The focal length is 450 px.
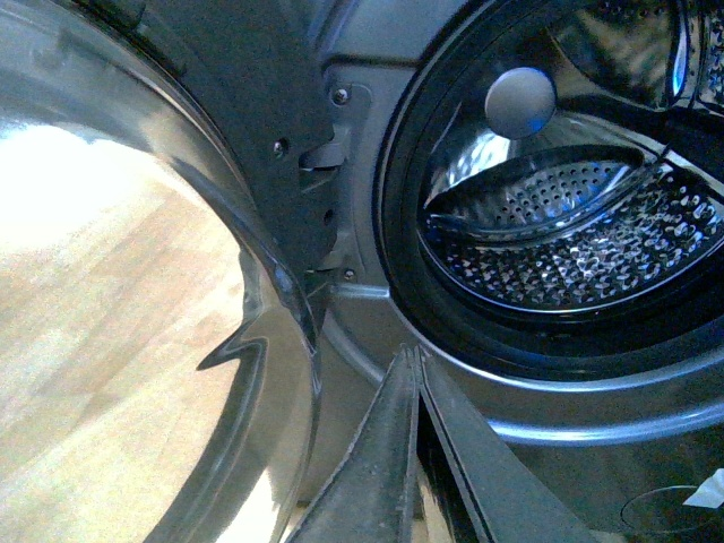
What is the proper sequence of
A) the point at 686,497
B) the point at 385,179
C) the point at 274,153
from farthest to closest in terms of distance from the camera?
1. the point at 686,497
2. the point at 385,179
3. the point at 274,153

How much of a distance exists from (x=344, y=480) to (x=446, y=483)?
0.019 metres

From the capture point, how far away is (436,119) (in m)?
0.308

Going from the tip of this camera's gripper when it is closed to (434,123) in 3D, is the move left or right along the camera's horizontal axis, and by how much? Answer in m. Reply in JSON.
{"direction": "right", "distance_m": 0.040}

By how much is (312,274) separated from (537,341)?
253 mm

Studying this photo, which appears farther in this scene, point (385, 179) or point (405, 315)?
point (405, 315)

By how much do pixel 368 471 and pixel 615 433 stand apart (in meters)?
0.495

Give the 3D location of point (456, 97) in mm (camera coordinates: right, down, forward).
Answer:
(63, -120, 300)

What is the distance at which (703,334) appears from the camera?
41.4 centimetres

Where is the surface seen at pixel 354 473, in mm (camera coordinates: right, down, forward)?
(-1, 28, 64)

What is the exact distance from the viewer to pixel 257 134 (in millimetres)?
228

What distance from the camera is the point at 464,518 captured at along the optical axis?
6.4 cm

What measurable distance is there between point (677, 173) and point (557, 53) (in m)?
0.262

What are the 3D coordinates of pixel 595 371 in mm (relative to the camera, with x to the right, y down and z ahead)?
(229, 92, 439)

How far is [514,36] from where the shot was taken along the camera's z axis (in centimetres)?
27.4

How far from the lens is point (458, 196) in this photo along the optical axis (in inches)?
32.02

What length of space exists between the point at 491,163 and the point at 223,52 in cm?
65.6

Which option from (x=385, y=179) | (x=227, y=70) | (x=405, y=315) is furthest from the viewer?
(x=405, y=315)

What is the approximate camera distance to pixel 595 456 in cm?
48.3

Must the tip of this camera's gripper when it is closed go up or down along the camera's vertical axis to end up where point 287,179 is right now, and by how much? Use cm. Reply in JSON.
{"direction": "up", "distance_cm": 7.5}

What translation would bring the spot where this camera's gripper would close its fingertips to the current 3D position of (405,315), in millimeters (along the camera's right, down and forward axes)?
(30, 16, 314)

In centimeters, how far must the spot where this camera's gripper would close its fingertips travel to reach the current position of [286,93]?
18.8

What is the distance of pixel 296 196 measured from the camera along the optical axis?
273mm

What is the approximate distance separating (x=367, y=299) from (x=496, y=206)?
500 millimetres

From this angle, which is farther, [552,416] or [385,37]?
[552,416]

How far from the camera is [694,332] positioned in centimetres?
41.6
